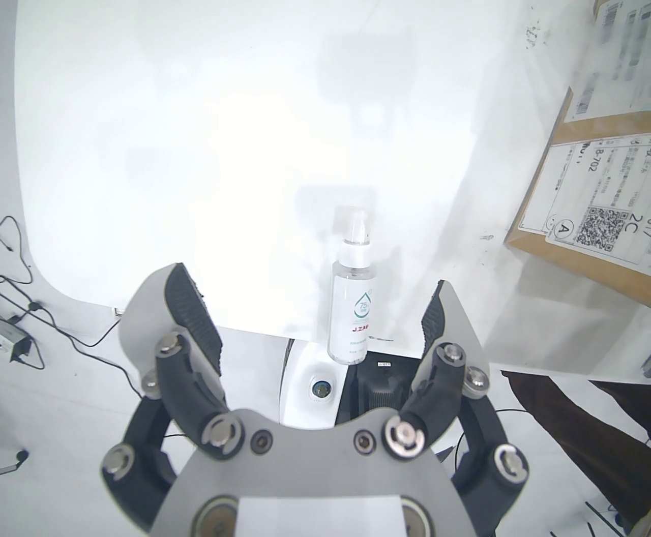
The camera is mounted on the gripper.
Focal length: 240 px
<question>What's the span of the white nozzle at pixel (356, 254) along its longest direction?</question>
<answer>~0.04m</answer>
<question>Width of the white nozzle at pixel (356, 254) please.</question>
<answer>~0.02m</answer>
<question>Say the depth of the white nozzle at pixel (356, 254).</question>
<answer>~0.20m</answer>
